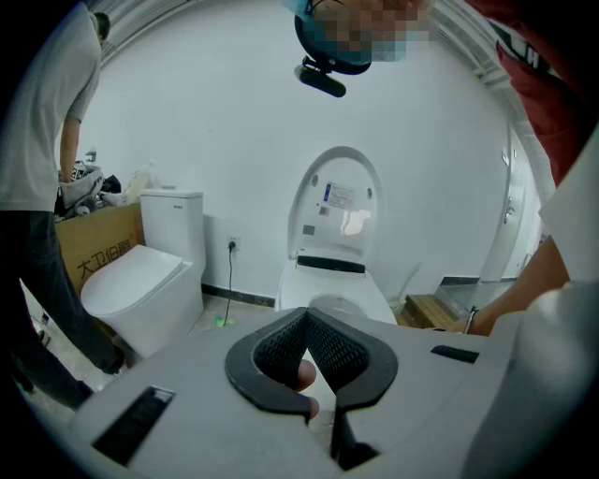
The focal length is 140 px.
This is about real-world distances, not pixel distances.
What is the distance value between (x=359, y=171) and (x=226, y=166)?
650 millimetres

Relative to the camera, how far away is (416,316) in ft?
2.517

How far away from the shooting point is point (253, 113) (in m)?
0.534

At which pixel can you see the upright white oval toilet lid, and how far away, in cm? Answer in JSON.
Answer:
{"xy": [336, 202], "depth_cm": 60.3}

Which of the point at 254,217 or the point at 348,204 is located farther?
the point at 254,217

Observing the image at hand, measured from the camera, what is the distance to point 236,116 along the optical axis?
0.534 meters

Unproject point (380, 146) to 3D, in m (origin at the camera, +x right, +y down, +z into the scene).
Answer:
(0.398, -0.468, 0.583)

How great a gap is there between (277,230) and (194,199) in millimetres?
422

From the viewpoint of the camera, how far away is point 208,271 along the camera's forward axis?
0.816 metres

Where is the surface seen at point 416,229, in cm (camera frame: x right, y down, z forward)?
(70.3, -5.7, 72.8)

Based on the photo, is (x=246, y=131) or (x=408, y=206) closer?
(x=246, y=131)

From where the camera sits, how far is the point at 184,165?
60.3 centimetres

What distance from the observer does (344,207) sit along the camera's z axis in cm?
60.8

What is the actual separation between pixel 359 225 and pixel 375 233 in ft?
0.285

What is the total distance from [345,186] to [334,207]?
110mm

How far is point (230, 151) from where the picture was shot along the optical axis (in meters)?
0.595

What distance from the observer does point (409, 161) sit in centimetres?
60.0
